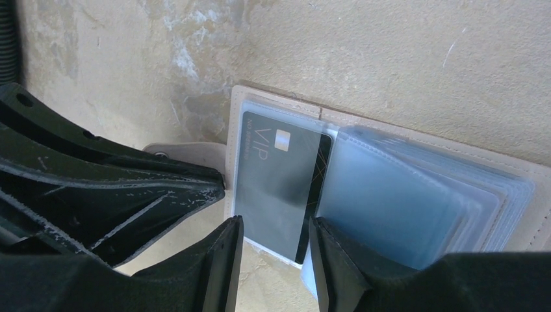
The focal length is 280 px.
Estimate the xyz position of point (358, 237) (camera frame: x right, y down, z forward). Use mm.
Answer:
(41, 41, 148)

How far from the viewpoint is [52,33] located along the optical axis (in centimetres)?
27.0

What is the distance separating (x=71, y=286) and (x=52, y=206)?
0.429 feet

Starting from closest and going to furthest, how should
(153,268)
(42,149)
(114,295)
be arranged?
(114,295)
(153,268)
(42,149)

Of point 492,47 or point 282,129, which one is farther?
point 282,129

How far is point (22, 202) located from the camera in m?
0.12

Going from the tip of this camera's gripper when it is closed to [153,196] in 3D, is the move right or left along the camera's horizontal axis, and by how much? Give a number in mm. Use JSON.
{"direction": "left", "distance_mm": 72}

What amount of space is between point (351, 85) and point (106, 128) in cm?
23.8

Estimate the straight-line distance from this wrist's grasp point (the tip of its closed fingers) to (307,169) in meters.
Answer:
0.03

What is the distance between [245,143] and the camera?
0.18 m

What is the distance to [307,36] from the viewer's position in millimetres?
140

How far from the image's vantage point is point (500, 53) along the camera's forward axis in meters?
0.10

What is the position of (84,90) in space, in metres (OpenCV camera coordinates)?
(-0.188, -0.067, 0.268)

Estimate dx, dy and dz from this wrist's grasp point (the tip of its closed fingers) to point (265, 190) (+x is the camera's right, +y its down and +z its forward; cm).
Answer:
(-0.8, -0.7, 2.9)

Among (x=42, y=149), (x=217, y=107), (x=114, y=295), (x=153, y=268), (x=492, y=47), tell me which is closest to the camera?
(x=114, y=295)

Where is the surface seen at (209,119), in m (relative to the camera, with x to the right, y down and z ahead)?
(-0.048, -0.027, 0.191)

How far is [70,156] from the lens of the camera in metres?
0.14

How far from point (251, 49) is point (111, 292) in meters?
0.14

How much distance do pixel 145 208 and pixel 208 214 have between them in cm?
6.2

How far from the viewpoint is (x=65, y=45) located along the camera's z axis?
265 millimetres

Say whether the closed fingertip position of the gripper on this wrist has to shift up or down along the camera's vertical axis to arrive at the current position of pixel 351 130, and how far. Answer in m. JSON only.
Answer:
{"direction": "up", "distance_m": 0.041}

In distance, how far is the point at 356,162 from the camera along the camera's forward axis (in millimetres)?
139

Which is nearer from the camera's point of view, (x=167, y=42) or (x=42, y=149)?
(x=42, y=149)

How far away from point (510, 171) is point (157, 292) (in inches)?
5.13

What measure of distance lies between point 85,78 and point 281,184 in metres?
0.23

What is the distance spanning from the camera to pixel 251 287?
21.5 cm

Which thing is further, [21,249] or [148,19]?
[148,19]
